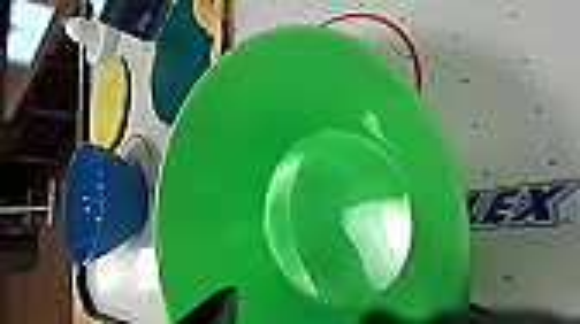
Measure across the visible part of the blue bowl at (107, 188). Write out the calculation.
Actual size: about 12.3 cm
Endpoints: (107, 149), (107, 253)
Size in pixels = 253 - 149 = 104 px
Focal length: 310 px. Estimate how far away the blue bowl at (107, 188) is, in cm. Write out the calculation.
Depth = focal length * actual size / size in pixels = 310 * 12.3 / 104 = 36.7 cm
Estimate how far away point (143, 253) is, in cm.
41.0
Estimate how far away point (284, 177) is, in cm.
23.4
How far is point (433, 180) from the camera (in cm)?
10.6
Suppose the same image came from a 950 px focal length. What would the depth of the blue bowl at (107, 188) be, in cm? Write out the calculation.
Depth = focal length * actual size / size in pixels = 950 * 12.3 / 104 = 112.4 cm
